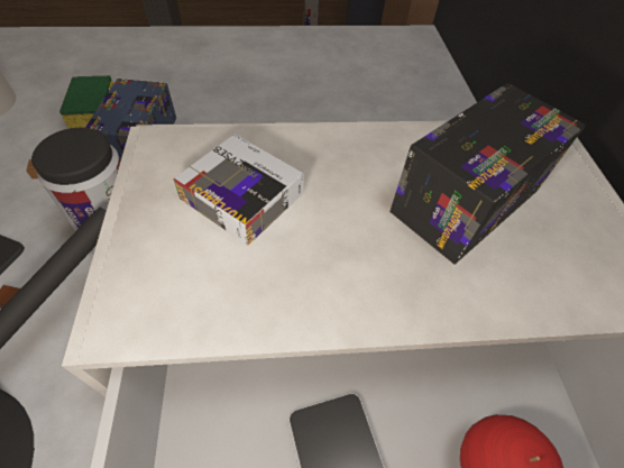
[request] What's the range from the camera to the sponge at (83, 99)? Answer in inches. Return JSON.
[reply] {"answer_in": 24.0}
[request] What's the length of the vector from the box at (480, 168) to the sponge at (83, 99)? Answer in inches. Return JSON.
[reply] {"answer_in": 23.5}
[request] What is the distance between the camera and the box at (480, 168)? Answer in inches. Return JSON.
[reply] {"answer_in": 10.6}
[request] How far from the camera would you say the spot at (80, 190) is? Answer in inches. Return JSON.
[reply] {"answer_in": 15.2}
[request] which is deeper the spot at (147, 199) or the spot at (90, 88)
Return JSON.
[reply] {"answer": "spot at (90, 88)"}
